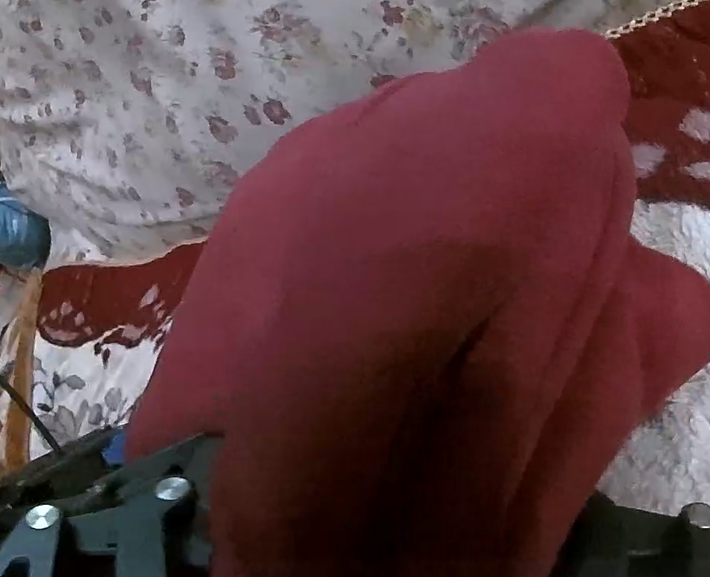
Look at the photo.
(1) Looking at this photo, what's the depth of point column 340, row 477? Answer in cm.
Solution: ~7.3 centimetres
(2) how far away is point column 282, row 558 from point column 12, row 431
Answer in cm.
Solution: ~68.0 centimetres
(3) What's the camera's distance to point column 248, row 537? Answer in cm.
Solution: ~7.1 centimetres
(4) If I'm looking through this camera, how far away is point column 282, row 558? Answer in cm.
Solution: ~6.8 centimetres
